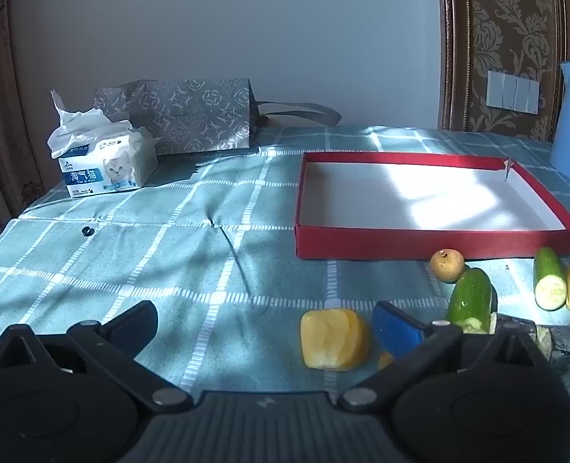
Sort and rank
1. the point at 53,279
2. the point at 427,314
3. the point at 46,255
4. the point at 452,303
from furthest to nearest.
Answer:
the point at 46,255
the point at 53,279
the point at 427,314
the point at 452,303

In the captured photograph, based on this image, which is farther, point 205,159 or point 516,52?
point 516,52

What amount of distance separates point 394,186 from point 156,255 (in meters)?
0.287

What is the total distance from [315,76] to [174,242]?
588mm

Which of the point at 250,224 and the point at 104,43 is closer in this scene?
the point at 250,224

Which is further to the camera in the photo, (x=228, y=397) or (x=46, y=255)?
(x=46, y=255)

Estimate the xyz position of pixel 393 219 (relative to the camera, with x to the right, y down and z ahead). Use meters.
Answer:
(0.114, -0.012, 0.328)

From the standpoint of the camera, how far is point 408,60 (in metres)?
0.672

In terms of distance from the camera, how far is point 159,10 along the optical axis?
640mm

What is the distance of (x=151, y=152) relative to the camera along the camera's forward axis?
18.33 inches

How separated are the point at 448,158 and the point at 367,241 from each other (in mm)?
239

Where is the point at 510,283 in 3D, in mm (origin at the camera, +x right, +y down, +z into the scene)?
(205, 48, 241)

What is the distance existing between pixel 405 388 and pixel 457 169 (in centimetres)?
42.1

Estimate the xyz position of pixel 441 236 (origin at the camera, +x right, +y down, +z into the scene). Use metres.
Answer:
(0.134, 0.005, 0.256)

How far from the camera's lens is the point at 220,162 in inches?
19.47

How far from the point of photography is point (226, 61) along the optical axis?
71.2cm

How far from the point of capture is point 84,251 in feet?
1.006

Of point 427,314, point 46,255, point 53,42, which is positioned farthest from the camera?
point 53,42

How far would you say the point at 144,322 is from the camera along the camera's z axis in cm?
11.4

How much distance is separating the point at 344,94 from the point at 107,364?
2.580ft

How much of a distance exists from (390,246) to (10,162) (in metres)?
1.044

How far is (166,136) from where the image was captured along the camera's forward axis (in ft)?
1.639

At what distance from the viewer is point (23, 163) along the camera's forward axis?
2.657 feet
